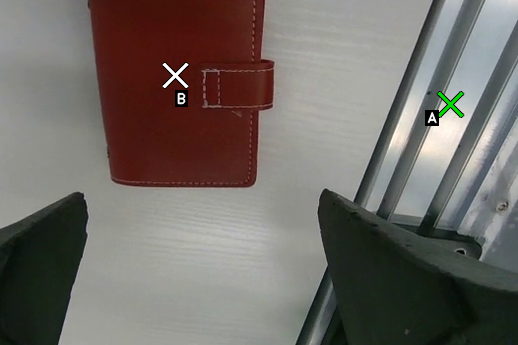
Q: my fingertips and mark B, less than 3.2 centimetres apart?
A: no
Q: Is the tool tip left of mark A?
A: yes
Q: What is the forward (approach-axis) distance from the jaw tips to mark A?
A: 6.6 centimetres
